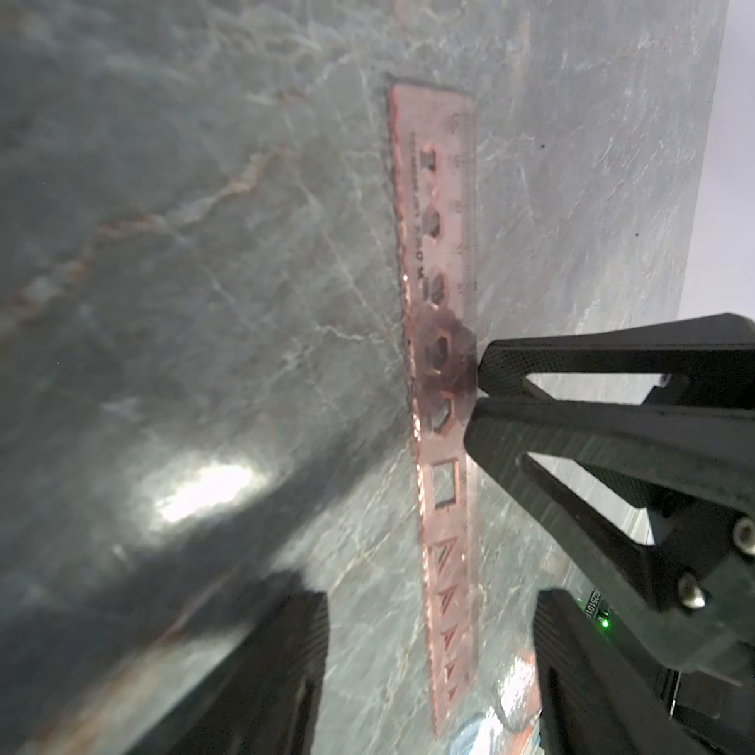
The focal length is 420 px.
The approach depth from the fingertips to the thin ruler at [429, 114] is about 0.050 m.
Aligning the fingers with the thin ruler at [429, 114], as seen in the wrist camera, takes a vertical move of 0.094 m up.
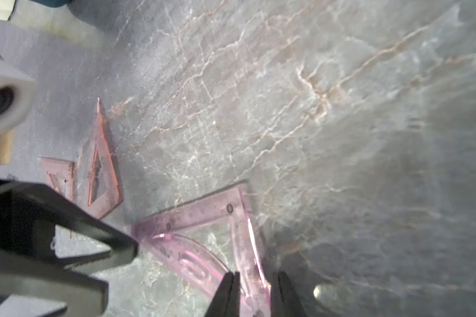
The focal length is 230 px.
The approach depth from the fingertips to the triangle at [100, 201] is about 0.093 m.
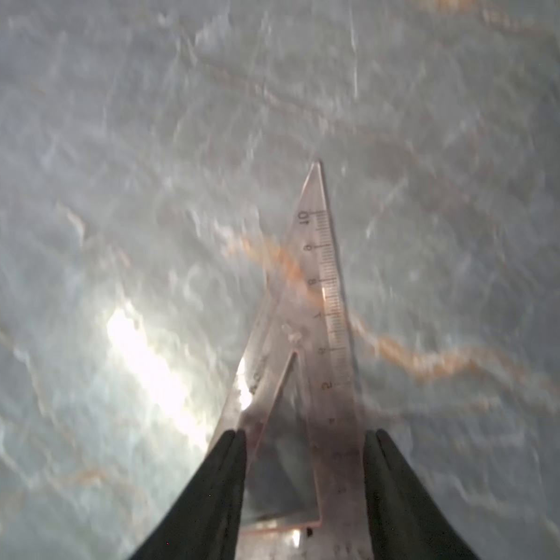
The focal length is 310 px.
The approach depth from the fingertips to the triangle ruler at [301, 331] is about 0.020 m.
